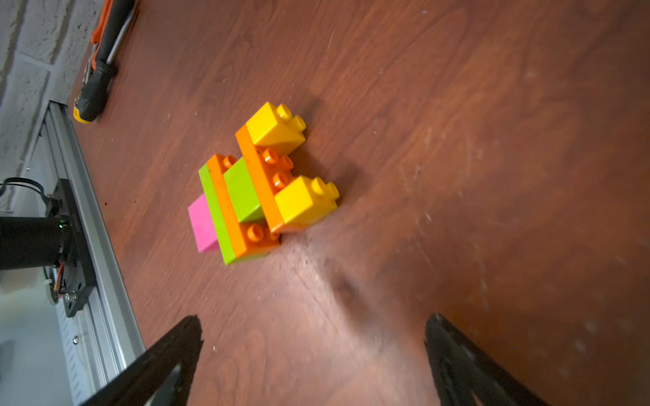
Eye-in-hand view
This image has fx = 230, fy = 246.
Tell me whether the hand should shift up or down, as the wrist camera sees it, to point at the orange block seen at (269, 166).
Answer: Up.
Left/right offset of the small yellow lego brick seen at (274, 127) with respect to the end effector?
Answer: 2.4 centimeters left.
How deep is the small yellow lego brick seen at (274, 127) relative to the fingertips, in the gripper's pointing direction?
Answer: ~7.1 centimeters.
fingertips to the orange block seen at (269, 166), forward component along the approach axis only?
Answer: ~6.5 centimeters.
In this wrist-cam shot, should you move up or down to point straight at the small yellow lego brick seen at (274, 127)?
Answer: Up.
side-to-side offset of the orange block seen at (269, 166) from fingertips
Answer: 2.7 centimeters left.
